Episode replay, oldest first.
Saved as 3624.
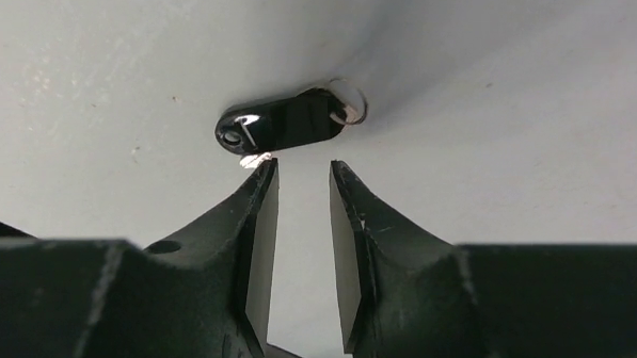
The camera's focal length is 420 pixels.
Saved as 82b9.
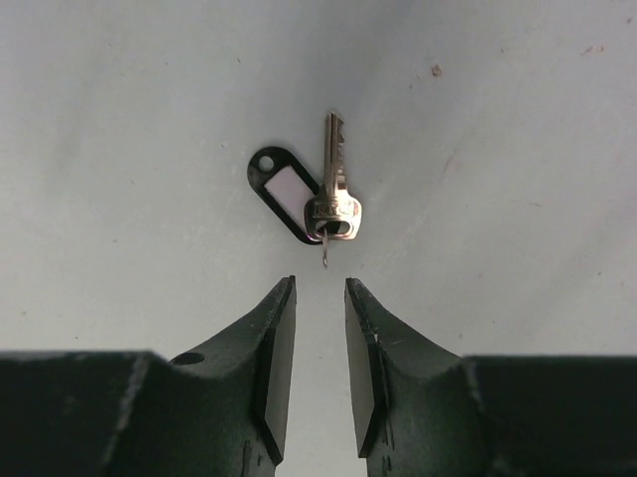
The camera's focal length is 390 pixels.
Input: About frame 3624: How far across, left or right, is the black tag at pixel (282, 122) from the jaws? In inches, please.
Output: Left by 0.3 in.
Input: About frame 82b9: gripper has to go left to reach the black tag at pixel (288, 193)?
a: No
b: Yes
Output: b: Yes
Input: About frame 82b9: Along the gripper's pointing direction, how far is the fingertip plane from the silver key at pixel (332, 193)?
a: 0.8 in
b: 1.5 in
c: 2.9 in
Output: b: 1.5 in
